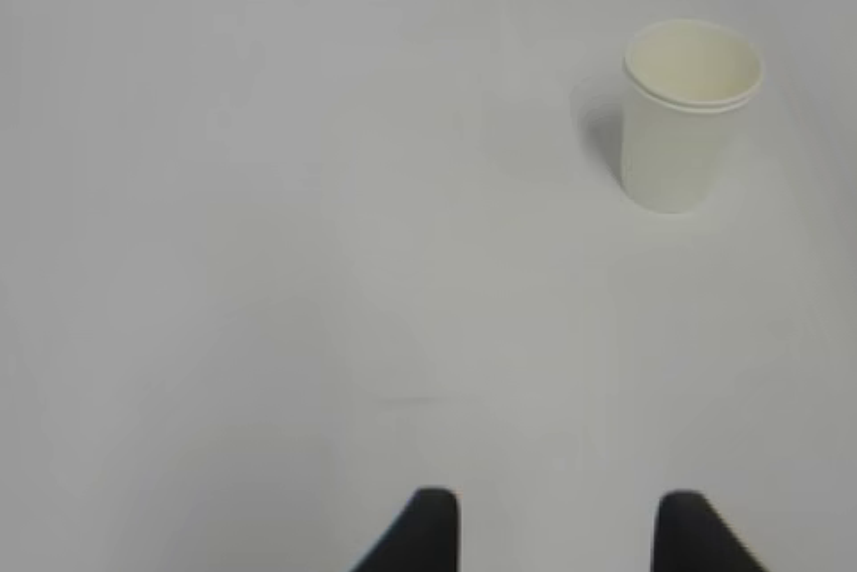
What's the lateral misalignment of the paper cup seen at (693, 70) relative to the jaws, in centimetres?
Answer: right: 7.5
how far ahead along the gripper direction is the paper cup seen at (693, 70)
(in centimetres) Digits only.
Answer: 39.8
